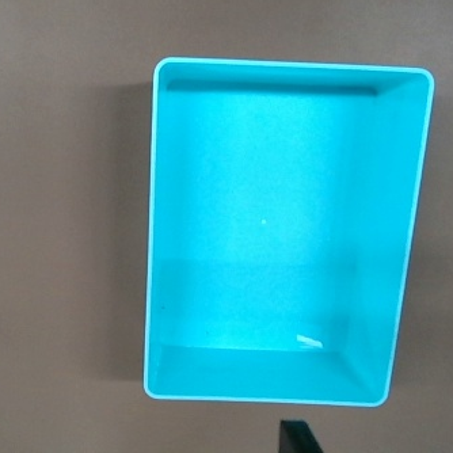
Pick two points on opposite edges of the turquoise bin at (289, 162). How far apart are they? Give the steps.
Physical span ≈ 26.7 cm
Edge pixels: (150, 227), (412, 238)
Span in pixels = √((412 − 150)² + (238 − 227)²) = 262 px
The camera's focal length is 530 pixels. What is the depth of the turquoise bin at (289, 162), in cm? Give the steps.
Depth = focal length × physical span ÷ span in pixels = 530 × 26.7 ÷ 262 = 54.0 cm
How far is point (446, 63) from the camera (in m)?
0.55
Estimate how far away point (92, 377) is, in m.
0.63
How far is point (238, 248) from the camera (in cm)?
59.3
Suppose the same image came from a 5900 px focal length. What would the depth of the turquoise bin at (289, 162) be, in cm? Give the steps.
Depth = focal length × physical span ÷ span in pixels = 5900 × 26.7 ÷ 262 = 601.3 cm
